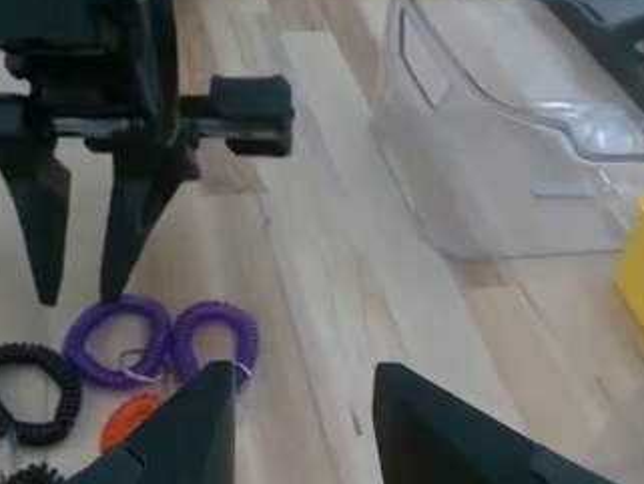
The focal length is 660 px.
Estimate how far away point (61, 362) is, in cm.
29.3
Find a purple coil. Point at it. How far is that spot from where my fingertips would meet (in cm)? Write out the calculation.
Where the fingertips would meet: pixel (305, 385), depth ≈ 10.9 cm
Purple coil: pixel (117, 378), depth ≈ 29.3 cm
Forward = object depth − fingertip depth = 29.3 − 10.9 = 18.4 cm
Right of the fingertips ≈ -6.7 cm
Down from the fingertips ≈ 2.9 cm
Distance = √(forward² + right² + down²) = √(18.4² + (-6.7)² + 2.9²) = 19.8 cm
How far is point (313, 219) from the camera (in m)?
0.38
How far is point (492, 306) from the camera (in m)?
0.35
